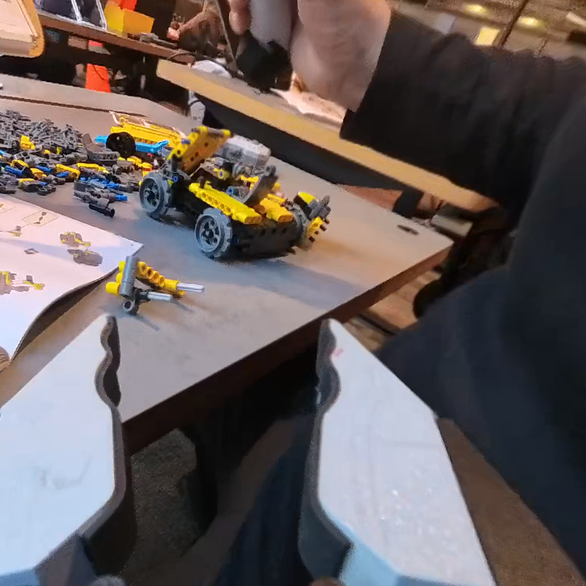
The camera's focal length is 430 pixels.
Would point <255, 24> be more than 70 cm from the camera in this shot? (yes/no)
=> no
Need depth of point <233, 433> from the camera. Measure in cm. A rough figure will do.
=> around 50 cm
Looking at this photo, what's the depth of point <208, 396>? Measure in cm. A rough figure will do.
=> around 24 cm
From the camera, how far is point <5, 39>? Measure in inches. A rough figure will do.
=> around 23 in
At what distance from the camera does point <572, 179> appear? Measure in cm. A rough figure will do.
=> around 20 cm
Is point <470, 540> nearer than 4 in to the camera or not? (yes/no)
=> yes
